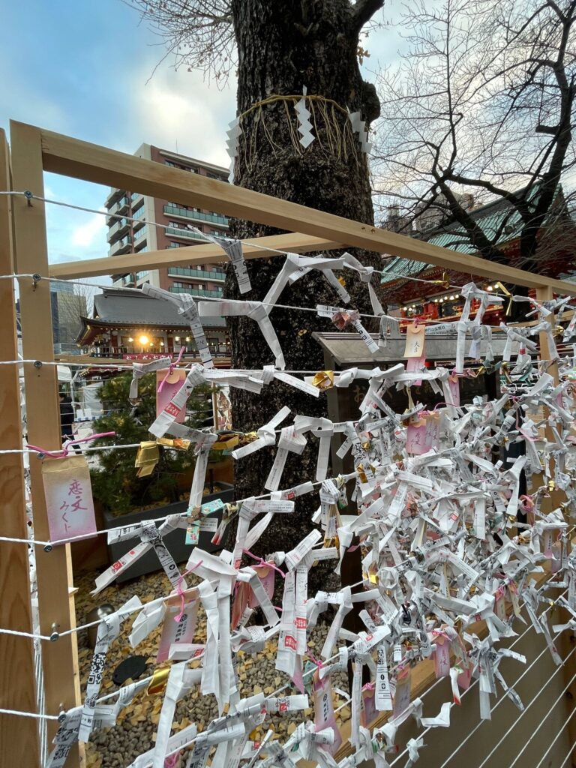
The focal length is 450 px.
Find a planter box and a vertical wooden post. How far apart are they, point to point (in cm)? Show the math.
Planter box: pixel (169, 541), depth ~ 237.8 cm
Vertical wooden post: pixel (42, 427), depth ~ 62.9 cm
Difference across the image ~ 81.3 cm
Depth difference = 237.8 - 62.9 = 174.9 cm
Straight-line distance = sqrt(difference across the image**2 + depth difference**2) = sqrt(81.3**2 + 174.9**2) = 192.9 cm
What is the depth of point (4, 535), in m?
0.633
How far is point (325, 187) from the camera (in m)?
1.583
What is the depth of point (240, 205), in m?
0.744
